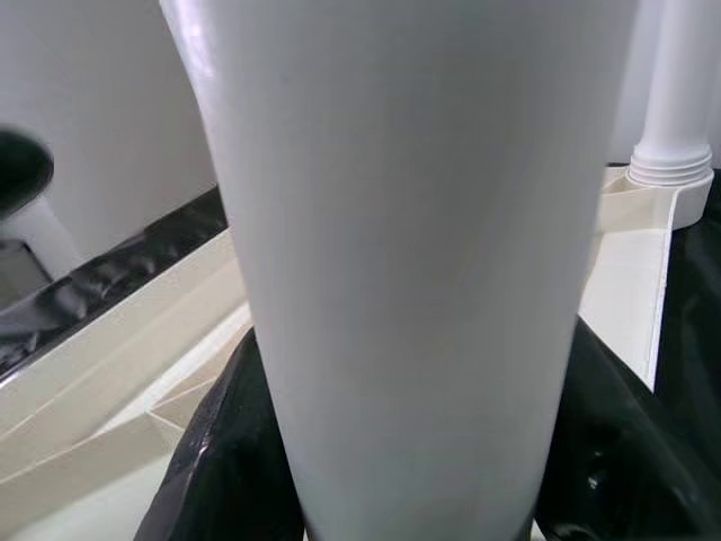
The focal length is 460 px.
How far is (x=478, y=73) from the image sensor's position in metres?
0.039

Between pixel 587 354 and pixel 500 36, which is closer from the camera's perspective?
pixel 500 36

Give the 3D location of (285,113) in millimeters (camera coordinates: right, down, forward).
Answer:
(-7, -14, 43)

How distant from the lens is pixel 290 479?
6.3 cm

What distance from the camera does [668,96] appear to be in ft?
1.181

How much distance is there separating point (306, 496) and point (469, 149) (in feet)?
0.165

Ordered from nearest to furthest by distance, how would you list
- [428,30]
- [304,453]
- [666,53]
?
[428,30]
[304,453]
[666,53]

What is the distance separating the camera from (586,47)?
0.042 metres

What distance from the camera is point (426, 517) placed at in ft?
0.186

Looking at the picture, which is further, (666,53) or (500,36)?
(666,53)

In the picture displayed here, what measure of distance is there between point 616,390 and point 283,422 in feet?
0.147

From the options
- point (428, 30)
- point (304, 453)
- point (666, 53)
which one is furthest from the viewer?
point (666, 53)

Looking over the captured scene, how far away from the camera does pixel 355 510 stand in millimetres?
58

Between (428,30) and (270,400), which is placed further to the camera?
(270,400)

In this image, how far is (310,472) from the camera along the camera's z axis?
5.8 centimetres

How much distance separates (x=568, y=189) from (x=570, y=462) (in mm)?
37

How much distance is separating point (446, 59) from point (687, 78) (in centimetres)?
41.5

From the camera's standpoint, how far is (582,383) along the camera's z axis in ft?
0.202

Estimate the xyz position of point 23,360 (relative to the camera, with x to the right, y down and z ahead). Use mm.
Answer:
(-286, 81, 378)

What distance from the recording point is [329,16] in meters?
0.040

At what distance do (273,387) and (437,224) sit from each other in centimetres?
3.0

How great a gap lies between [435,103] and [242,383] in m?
0.047

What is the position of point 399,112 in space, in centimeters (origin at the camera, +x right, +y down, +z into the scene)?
(0.3, -1.4, 4.0)
